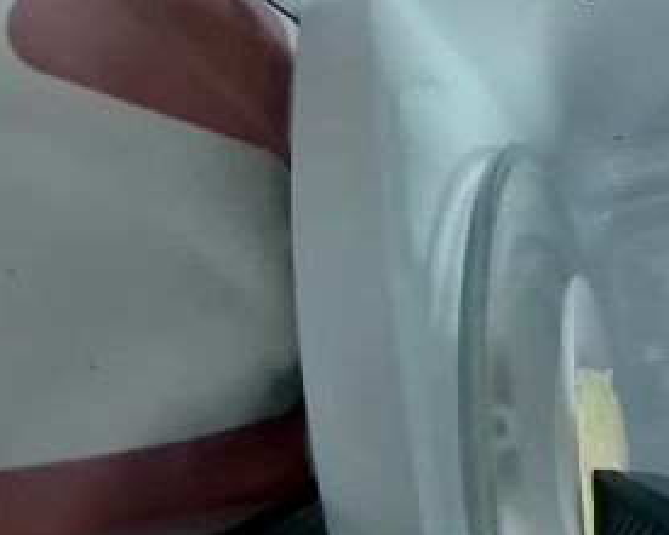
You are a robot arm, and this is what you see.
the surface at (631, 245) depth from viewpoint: 0.218 m
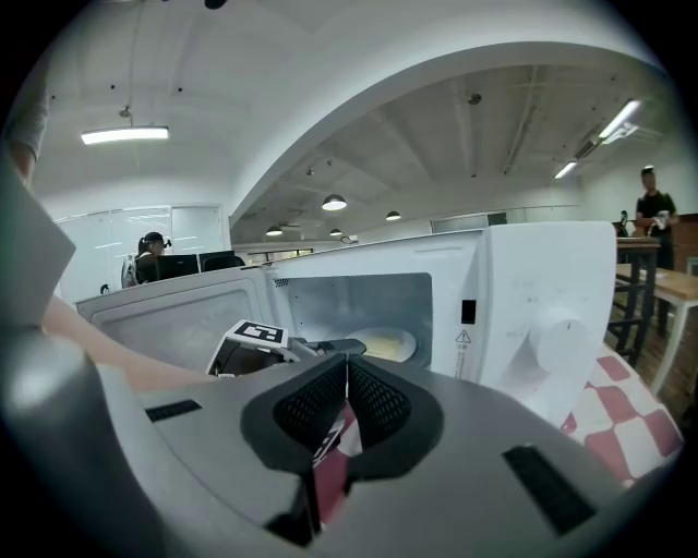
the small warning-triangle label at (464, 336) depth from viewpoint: 0.128 m
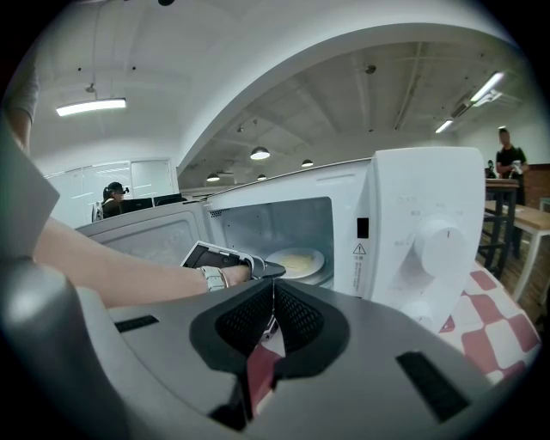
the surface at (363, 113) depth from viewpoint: 2.626 m
